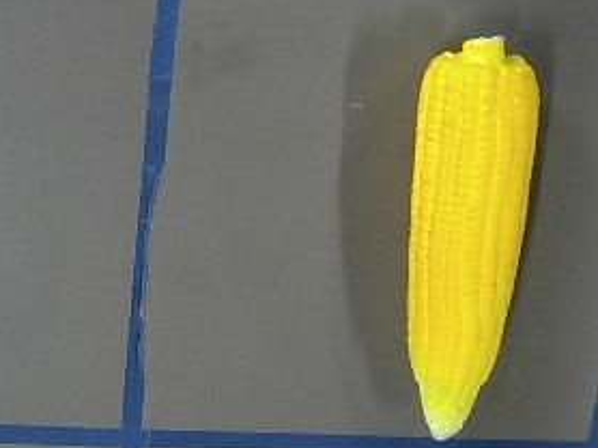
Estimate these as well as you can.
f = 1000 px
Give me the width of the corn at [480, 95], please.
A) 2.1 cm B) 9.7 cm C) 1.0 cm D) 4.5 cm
D
